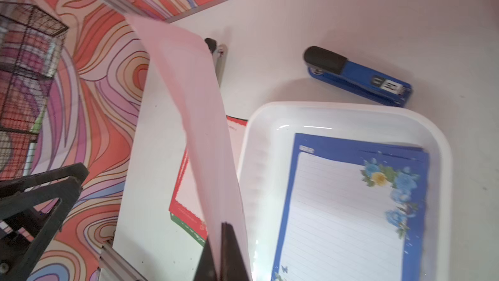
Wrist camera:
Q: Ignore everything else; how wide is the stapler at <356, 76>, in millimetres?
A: The stapler at <356, 76>: about 43 millimetres.
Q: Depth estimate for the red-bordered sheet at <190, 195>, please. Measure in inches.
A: The depth is 20.3 inches.
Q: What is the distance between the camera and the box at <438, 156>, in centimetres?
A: 23.5 centimetres from the camera.
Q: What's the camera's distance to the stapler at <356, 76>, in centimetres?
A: I'd estimate 31.5 centimetres.
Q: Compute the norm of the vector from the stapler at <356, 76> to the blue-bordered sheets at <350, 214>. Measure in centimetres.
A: I get 19.1 centimetres.
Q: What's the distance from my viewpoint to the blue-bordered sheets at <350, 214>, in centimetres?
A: It's roughly 31.5 centimetres from the lens.
